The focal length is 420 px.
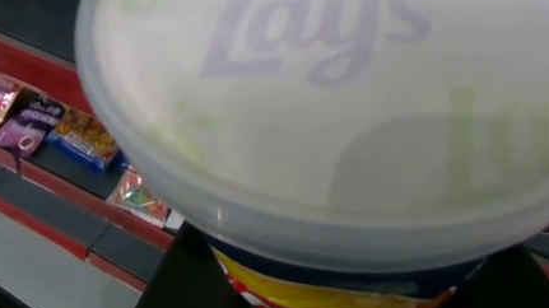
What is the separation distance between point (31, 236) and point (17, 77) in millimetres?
1010

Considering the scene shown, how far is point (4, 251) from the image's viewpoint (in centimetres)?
127.1

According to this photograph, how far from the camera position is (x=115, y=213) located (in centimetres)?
79.4

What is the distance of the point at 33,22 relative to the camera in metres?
0.452

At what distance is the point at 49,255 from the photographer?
4.093 ft

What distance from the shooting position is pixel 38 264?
1.240 meters

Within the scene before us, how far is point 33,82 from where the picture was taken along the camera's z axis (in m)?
0.431

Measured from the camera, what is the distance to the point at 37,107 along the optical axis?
0.926 metres

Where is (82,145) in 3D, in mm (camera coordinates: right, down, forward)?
(-374, -16, 834)

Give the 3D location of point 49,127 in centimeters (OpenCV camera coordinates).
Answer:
(-46.4, -5.4, 88.6)

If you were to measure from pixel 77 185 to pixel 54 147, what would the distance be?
0.362 feet

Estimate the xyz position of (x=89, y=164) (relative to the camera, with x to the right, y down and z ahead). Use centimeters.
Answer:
(-35.5, 2.1, 82.4)

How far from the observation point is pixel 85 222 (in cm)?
121.9

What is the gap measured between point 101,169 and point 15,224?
2.256 feet

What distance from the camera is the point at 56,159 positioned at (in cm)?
85.1
